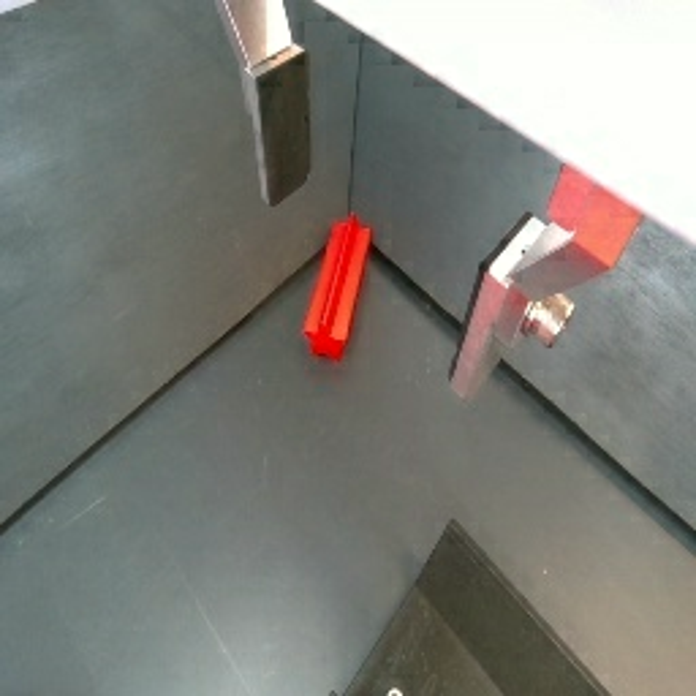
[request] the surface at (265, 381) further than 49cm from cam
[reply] no
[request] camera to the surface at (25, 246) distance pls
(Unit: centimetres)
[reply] It's roughly 27.8cm from the lens.
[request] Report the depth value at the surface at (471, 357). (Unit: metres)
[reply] The surface at (471, 357) sits about 0.121m away.
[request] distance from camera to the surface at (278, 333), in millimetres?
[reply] I'd estimate 360mm.
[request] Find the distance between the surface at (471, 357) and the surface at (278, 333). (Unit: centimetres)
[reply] Close to 25.5cm.
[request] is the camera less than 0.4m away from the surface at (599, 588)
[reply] yes
